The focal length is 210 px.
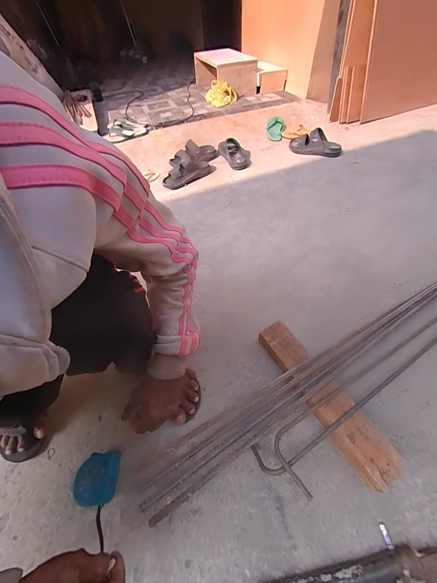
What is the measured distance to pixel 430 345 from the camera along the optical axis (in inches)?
21.25

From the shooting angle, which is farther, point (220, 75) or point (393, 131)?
point (220, 75)

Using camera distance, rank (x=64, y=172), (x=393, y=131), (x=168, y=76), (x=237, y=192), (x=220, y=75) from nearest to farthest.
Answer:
1. (x=64, y=172)
2. (x=237, y=192)
3. (x=393, y=131)
4. (x=220, y=75)
5. (x=168, y=76)

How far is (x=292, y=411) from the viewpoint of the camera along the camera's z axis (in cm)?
43.9

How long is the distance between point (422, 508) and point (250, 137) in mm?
1646

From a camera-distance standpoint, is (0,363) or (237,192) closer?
(0,363)

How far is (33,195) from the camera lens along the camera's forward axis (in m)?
0.110

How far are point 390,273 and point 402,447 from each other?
1.613ft

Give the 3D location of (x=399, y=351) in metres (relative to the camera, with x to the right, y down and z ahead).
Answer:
(0.445, 0.147, 0.526)

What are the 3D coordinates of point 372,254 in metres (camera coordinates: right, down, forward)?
(0.539, -0.130, 0.747)

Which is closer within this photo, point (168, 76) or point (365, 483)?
point (365, 483)

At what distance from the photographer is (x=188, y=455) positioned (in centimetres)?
40.1

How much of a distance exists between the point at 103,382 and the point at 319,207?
1.026 meters

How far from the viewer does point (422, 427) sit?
458 mm

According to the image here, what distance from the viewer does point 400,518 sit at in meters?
0.382

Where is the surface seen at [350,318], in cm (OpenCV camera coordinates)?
(38.3, 7.8, 62.0)

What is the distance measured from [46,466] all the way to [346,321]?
2.662ft

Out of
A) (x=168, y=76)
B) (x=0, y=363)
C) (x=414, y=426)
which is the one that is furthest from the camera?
(x=168, y=76)

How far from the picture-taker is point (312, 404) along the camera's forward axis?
17.63 inches

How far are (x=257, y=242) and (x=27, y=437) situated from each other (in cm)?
85.5

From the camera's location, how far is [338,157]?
1117 millimetres

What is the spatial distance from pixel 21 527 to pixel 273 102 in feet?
7.281

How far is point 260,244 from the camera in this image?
0.829m
